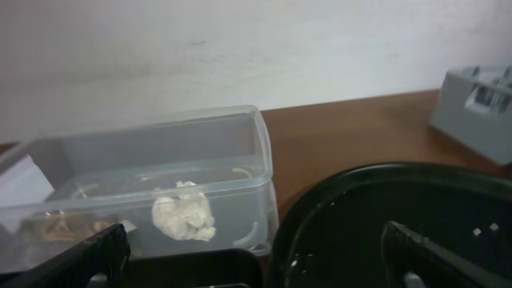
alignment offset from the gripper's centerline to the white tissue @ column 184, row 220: Left: 7 centimetres, down: 11 centimetres.
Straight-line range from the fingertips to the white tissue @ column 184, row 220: 19 centimetres.
